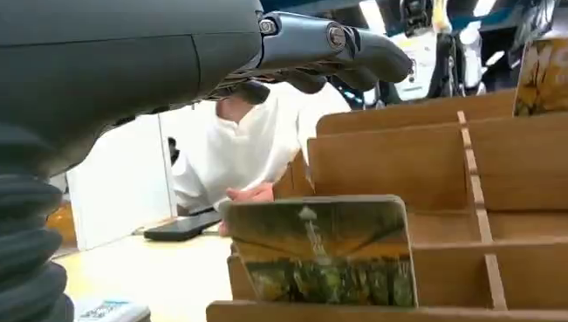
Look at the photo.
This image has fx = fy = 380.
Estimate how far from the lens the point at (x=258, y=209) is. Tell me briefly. I'd say 107 mm.
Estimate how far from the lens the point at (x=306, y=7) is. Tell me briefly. I'd say 3875 mm.
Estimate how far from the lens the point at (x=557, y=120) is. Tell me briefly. I'd say 177 mm.
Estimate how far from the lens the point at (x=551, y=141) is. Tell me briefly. I'd say 180 mm.
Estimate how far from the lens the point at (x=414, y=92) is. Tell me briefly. I'd say 1831 mm.
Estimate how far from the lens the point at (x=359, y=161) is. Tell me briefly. I'd say 229 mm.
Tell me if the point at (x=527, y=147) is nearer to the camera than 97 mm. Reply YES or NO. NO.
